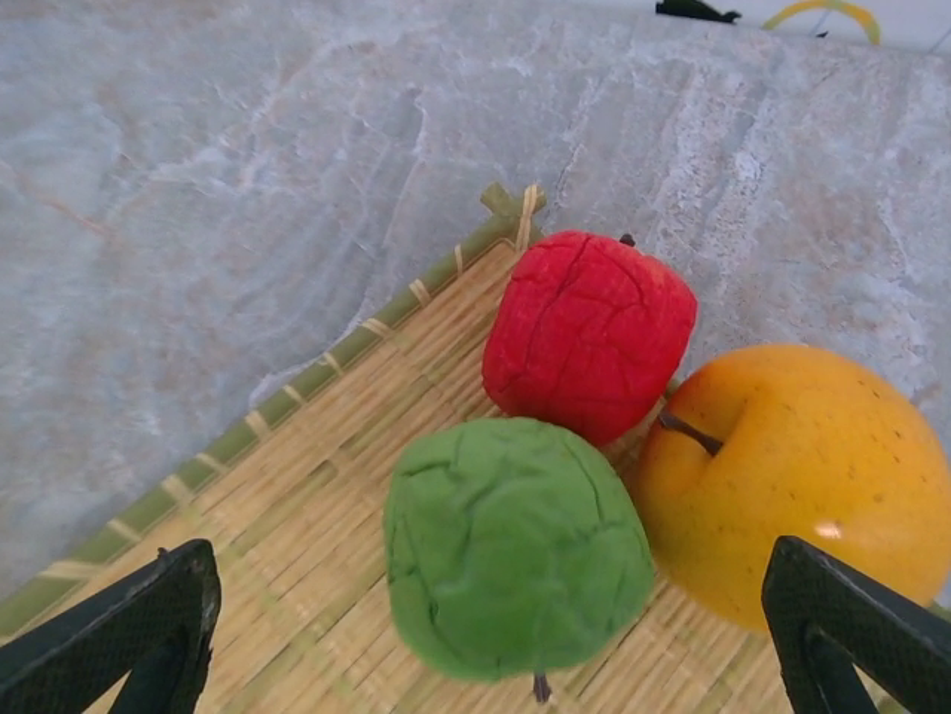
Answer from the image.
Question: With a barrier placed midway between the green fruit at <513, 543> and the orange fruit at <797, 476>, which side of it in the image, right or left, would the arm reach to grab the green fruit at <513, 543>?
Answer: left

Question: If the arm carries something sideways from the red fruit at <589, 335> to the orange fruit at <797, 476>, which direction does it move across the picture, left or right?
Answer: right

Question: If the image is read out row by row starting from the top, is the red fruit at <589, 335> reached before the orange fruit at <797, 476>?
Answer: yes

